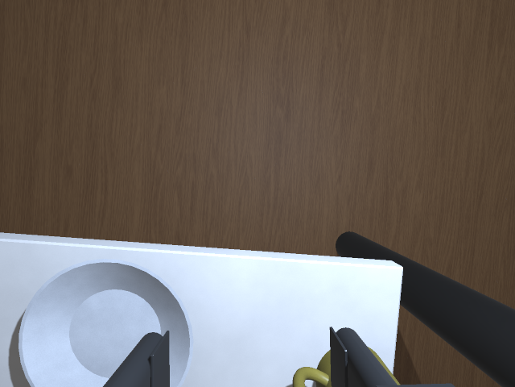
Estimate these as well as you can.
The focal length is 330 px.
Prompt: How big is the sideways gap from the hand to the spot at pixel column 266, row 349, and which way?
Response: 1.5 centimeters to the right

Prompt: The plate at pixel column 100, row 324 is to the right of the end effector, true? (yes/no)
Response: no

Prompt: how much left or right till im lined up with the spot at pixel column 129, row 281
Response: 11.0 centimeters to the left

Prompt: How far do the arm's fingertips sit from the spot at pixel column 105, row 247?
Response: 22.6 centimeters

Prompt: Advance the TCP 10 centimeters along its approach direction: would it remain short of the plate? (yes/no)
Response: yes

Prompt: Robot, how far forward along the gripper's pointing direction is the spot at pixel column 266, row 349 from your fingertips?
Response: 18.8 centimeters

